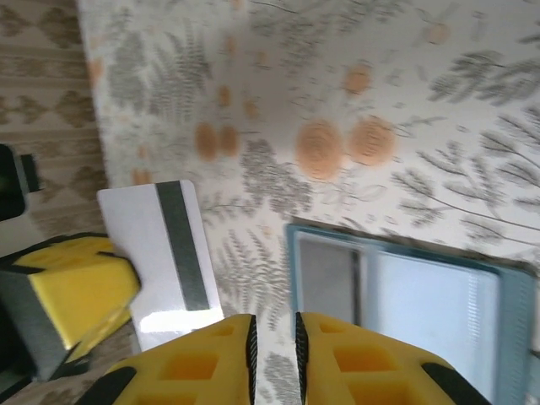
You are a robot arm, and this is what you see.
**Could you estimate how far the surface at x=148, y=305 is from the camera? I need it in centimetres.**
14.5 cm

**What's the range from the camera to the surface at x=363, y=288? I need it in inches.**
8.4 in

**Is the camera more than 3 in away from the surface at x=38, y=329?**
yes

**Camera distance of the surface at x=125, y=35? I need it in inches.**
17.0 in

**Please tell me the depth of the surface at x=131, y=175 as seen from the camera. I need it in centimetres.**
51.8 cm

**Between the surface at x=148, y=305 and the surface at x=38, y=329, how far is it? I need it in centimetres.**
4.6 cm

